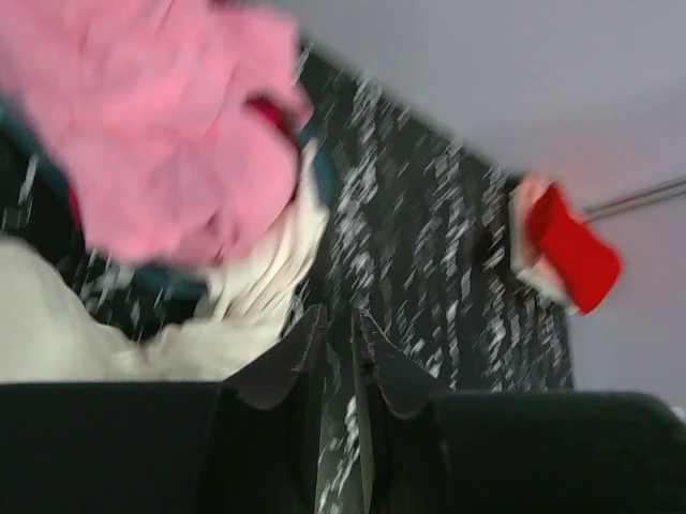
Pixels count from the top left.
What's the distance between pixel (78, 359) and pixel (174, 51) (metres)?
0.287 m.
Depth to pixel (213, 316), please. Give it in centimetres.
37.8 cm.
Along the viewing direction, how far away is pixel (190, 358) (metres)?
0.350 m.
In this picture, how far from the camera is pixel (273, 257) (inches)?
15.8 in.
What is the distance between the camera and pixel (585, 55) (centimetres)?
60.3 cm.
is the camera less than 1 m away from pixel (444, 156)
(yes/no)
Yes.
